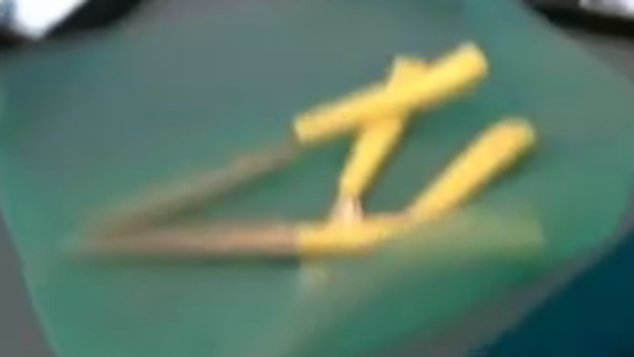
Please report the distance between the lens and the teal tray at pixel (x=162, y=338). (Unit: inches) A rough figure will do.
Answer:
approx. 13 in
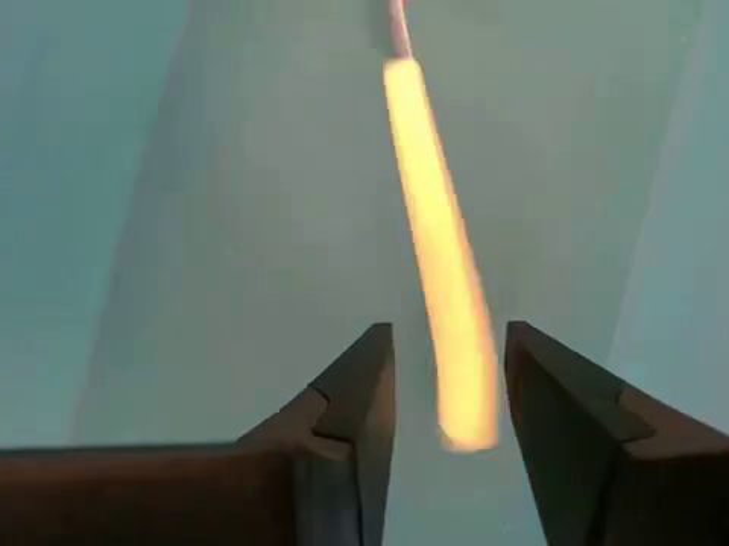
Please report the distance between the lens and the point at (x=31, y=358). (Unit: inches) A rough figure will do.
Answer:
approx. 7 in
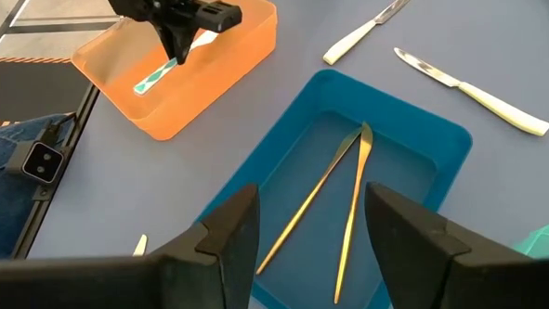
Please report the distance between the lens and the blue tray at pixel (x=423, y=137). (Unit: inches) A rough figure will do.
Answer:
approx. 14 in
